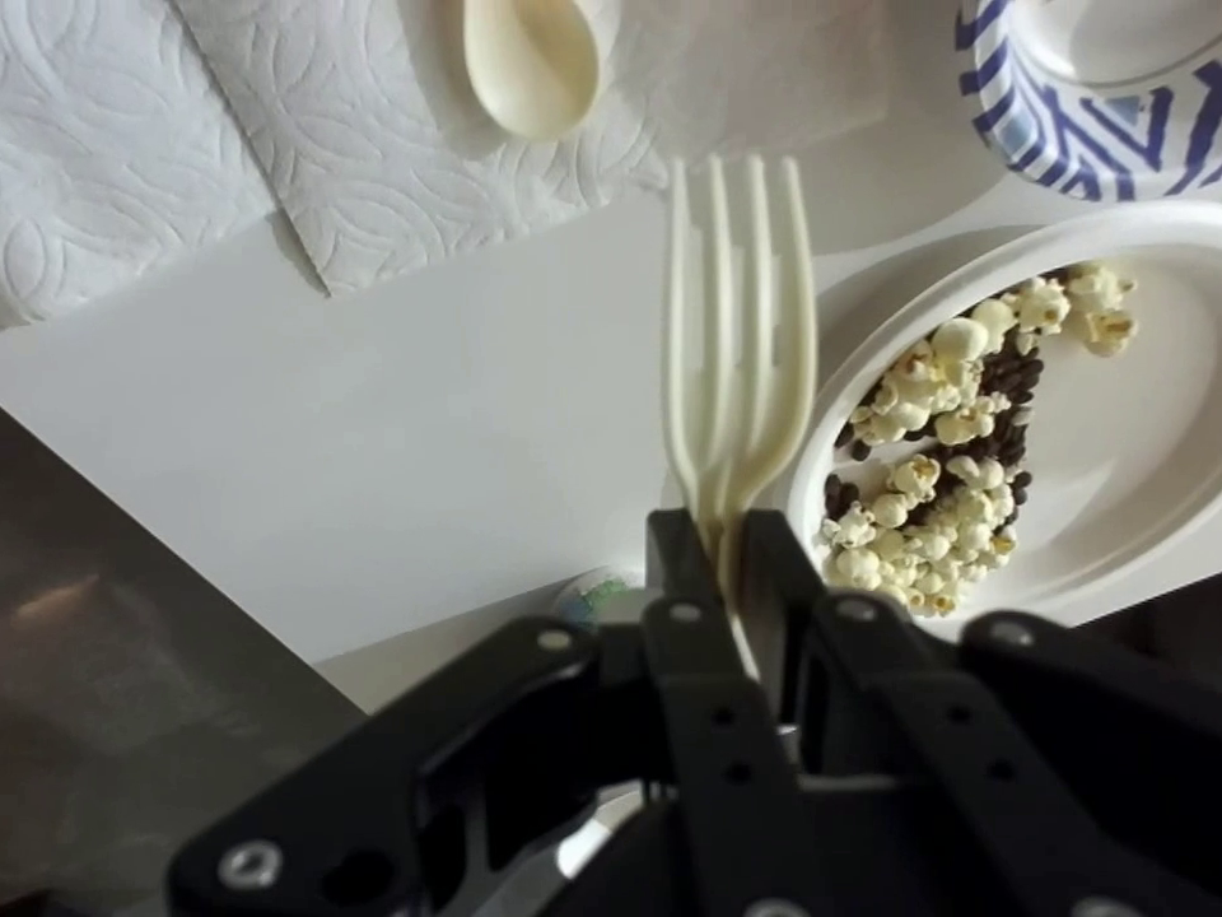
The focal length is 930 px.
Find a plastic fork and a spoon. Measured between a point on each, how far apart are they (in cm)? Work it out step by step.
Plastic fork: pixel (736, 409), depth: about 16.6 cm
Spoon: pixel (527, 36), depth: about 25.6 cm
Difference in the image plane: about 11.5 cm
Depth difference = 25.6 - 16.6 = 9.0 cm
Straight-line distance = sqrt(difference in the image plane^2 + depth difference^2) = sqrt(11.5^2 + 9.0^2) = 14.6 cm
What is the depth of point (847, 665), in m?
0.12
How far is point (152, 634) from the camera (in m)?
1.48
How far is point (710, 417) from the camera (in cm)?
16.6
